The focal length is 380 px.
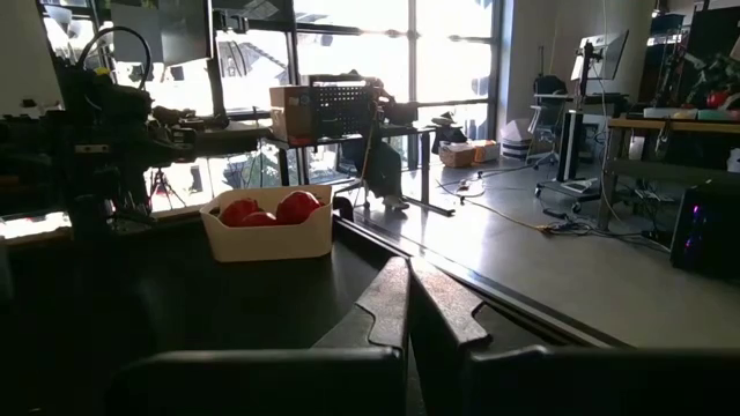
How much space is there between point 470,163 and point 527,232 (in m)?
2.15

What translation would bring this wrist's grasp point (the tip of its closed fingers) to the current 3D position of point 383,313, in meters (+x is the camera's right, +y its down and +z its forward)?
(-0.009, 0.001, -0.039)

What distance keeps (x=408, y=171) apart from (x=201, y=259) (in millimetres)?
3637

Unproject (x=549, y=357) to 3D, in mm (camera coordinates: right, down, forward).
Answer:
(17, 15, 37)

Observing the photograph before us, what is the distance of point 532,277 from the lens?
88.31 inches

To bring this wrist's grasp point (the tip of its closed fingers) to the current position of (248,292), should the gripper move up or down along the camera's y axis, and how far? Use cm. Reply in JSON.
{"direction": "down", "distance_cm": 8.7}

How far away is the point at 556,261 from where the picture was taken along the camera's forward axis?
2.43 meters

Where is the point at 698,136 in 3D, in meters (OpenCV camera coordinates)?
(2.069, -0.467, 2.383)

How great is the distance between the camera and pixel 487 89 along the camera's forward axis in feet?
16.45

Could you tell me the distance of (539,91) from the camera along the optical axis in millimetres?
4681

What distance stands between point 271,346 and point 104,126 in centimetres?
39.2

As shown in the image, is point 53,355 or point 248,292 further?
point 248,292

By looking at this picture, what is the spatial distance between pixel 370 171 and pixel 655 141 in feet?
7.00

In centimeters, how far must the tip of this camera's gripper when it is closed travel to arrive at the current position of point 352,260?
45.2

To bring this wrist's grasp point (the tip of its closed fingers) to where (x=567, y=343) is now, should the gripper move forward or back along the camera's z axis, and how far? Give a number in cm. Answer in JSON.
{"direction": "forward", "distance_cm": 23.3}

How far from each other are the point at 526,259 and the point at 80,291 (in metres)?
2.44

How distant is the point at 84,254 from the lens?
0.61 meters

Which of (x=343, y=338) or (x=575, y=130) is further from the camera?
(x=575, y=130)

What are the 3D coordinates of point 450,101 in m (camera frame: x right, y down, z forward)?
(0.926, -1.363, 4.710)

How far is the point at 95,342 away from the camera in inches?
15.09

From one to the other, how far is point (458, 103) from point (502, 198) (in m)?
1.61

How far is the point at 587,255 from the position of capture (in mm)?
2509

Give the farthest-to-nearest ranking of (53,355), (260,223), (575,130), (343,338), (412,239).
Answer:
(575,130), (412,239), (260,223), (53,355), (343,338)

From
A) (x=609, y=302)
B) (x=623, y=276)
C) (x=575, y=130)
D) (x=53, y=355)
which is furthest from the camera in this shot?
(x=575, y=130)

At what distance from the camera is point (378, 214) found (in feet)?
11.51

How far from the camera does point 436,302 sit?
2.98 inches

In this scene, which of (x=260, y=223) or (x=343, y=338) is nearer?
(x=343, y=338)
